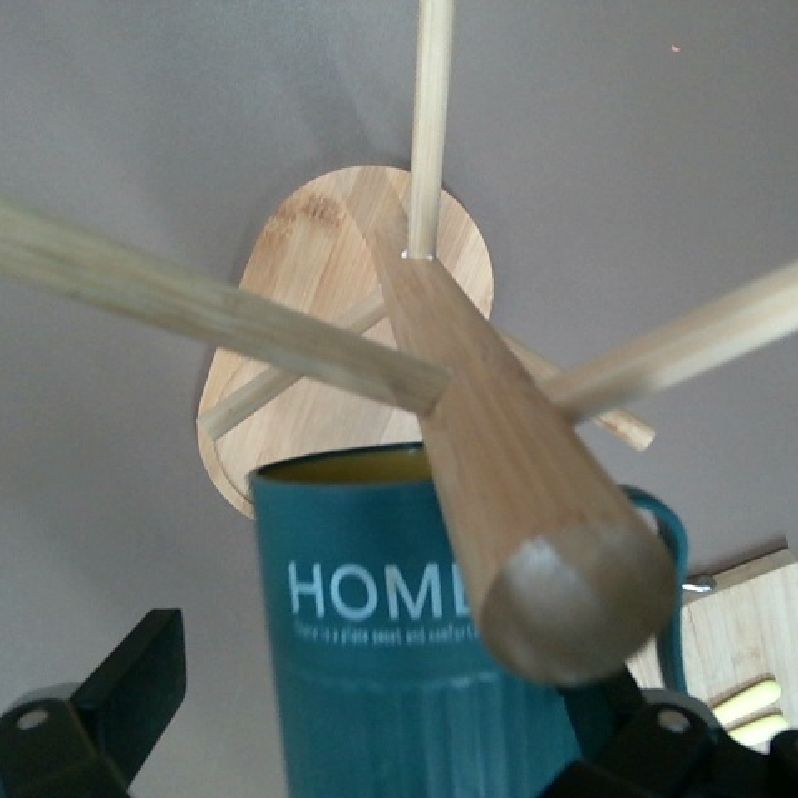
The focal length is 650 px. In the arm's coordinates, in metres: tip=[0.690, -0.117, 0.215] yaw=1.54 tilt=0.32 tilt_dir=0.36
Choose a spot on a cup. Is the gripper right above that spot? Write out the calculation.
Cup: pixel (374, 664)
Going straight down, the gripper lands at: (373, 649)
Gap right in the picture ≈ -0.001 m
Gap up in the picture ≈ 0.024 m, ignoring height (the point only appears below the landing spot because of the viewpoint)
Picture right, in the arm's axes = (cos(yaw), sin(yaw)) = (cos(1.54), sin(1.54)) = (0.031, 1.000)
Picture up, in the arm's axes = (-sin(yaw), cos(yaw)) = (-1.000, 0.031)
Move = gap right × picture right + gap up × picture up = -0.001 × (0.031, 1.000) + 0.024 × (-1.000, 0.031) = (-0.024, 0.000) m
Target = tip + move = (0.690, -0.117) + (-0.024, 0.000) = (0.666, -0.117) m
Length of the move = √((-0.024)² + 0.000²) = 0.024 m
Lined up (within 0.02 m)? 0.024 ≥ 0.02, so no
